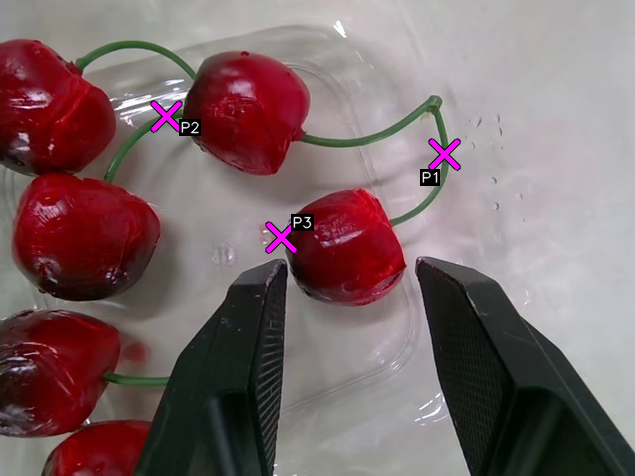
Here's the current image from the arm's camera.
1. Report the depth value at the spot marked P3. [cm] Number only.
11.5
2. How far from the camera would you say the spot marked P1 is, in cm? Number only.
11.9
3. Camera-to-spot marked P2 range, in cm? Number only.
11.2
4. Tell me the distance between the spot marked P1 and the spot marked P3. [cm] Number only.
5.6
